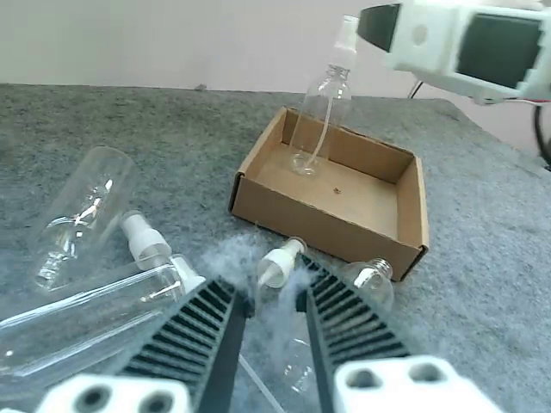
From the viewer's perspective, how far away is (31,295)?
0.738 feet

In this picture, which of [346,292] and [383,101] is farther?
[383,101]

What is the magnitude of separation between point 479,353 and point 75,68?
45.6cm

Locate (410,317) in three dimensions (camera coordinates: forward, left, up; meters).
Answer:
(0.287, -0.099, -0.083)

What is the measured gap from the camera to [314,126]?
0.373 metres

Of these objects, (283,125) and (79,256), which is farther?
(283,125)

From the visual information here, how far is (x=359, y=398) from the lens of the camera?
0.072 m

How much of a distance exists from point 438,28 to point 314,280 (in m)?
0.138

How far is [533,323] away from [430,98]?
48.6 cm

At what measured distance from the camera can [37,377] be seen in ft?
0.631

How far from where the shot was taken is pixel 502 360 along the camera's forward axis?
277 millimetres

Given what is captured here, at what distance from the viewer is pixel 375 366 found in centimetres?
7.9

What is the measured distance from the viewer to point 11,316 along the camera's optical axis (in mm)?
212

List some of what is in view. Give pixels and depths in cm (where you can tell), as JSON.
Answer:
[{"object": "cardboard box", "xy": [327, 228], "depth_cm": 30.0}, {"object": "uncapped bottle", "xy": [368, 279]}]

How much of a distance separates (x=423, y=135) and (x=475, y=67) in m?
0.417

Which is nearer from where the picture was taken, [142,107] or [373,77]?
[142,107]

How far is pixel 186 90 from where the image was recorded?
0.478 metres

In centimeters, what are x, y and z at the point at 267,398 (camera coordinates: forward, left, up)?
(21.4, 0.4, -10.7)
